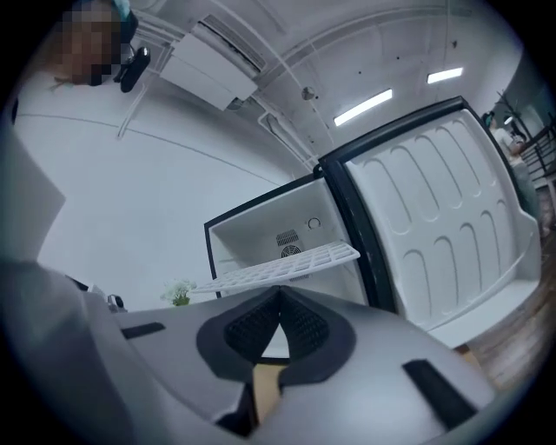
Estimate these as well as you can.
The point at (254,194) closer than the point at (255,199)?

no

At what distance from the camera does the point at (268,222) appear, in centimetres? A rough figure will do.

47 cm

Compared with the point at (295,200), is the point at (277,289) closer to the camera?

yes

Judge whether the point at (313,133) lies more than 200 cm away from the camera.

yes

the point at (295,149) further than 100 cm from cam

yes

